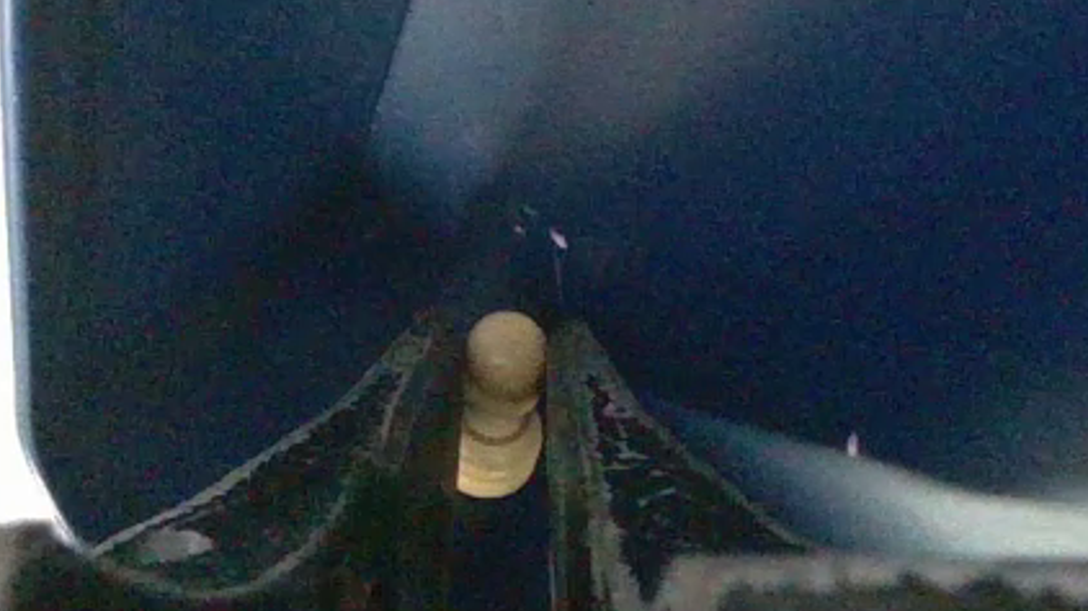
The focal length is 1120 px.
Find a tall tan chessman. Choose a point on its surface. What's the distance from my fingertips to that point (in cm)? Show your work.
Where the fingertips would meet: pixel (508, 334), depth ≈ 14.9 cm
Tall tan chessman: pixel (506, 349), depth ≈ 13.0 cm
Forward = object depth - fingertip depth = 13.0 - 14.9 = -1.9 cm
Right of the fingertips ≈ 0.1 cm
Down from the fingertips ≈ 0.0 cm
Total distance = √(forward² + right² + down²) = √((-1.9)² + 0.1² + 0.0²) = 1.9 cm
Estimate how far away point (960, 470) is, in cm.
11.9
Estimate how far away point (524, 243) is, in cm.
14.2
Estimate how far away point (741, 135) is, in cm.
11.7
